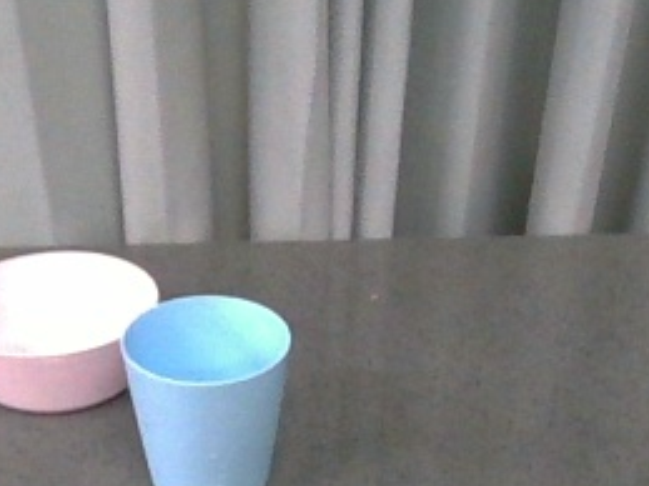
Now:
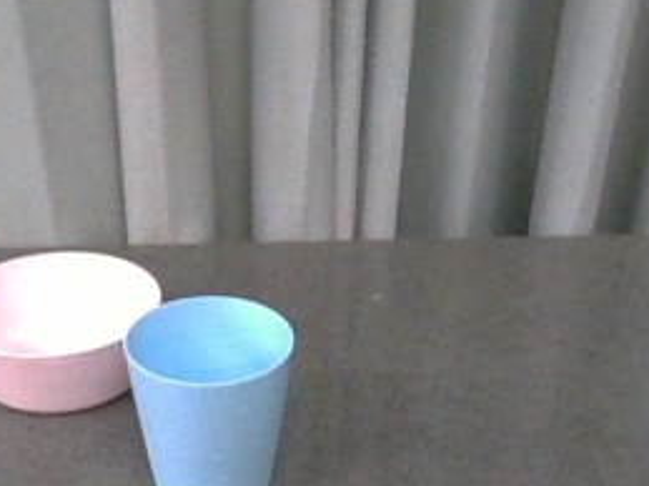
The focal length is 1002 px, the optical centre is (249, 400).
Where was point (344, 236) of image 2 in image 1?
[342, 235]
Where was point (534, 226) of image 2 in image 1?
[532, 225]
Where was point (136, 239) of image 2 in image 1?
[134, 238]
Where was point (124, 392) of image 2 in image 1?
[121, 391]
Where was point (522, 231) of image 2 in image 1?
[519, 230]
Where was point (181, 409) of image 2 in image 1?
[178, 408]
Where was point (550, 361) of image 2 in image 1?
[547, 360]
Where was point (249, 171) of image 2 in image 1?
[246, 170]
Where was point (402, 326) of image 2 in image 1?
[399, 325]
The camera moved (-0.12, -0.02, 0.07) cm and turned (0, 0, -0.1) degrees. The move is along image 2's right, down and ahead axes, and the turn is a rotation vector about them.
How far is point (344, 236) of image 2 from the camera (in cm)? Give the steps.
Match in image 1: (342, 235)
Lens distortion: small
Without the rotation = (342, 235) rotated by (0, 0, 0.1) degrees = (342, 235)
Disparity in x = 342 − 344 = -2 px, too small to triangulate
Estimated depth ≈ 73.7 cm
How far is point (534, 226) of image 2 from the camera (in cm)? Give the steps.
Match in image 1: (532, 225)
Lens distortion: small
Without the rotation = (532, 225) rotated by (0, 0, 0.1) degrees = (532, 225)
Disparity in x = 532 − 534 = -2 px, too small to triangulate
Estimated depth ≈ 76.0 cm
